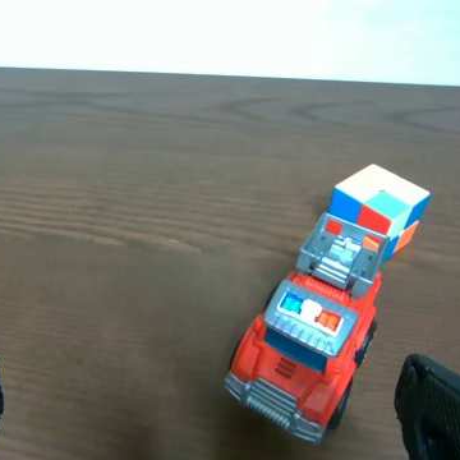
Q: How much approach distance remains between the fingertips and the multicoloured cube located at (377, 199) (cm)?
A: 20.3 centimeters
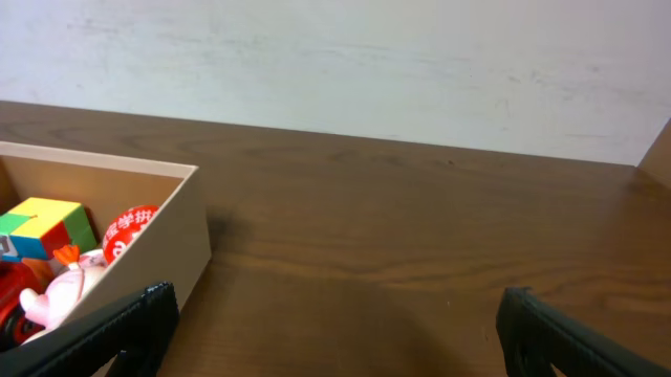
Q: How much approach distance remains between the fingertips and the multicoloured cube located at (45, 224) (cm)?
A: 17.0 centimeters
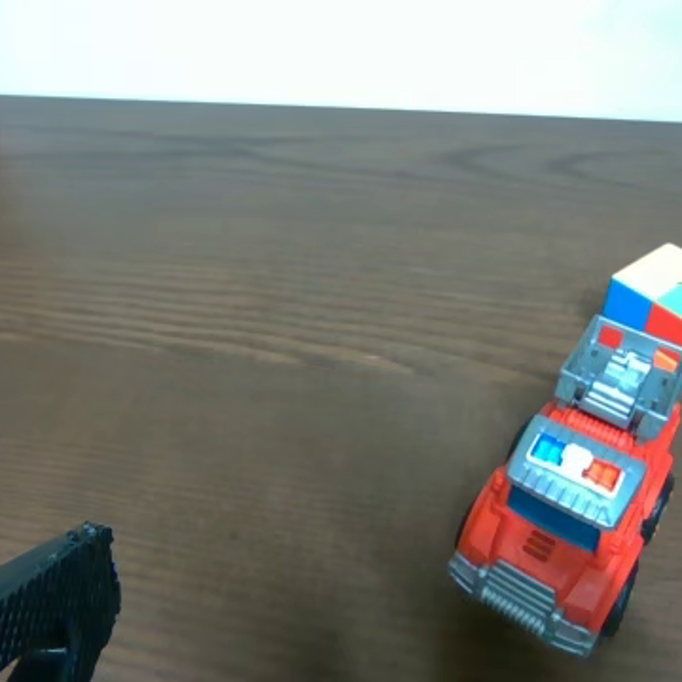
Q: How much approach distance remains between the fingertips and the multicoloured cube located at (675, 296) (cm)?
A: 20.3 centimeters
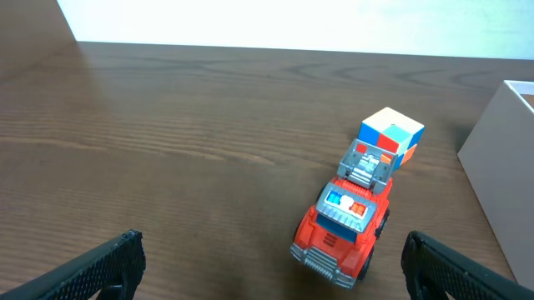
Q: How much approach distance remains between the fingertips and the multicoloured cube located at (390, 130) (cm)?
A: 20.3 centimeters
